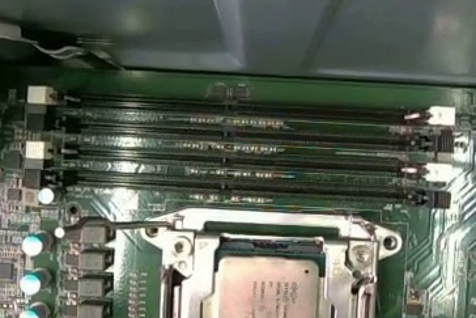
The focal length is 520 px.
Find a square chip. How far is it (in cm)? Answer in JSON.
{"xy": [267, 296], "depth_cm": 19.7}
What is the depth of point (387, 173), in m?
0.202
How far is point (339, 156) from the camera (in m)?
0.203
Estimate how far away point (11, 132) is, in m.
0.206
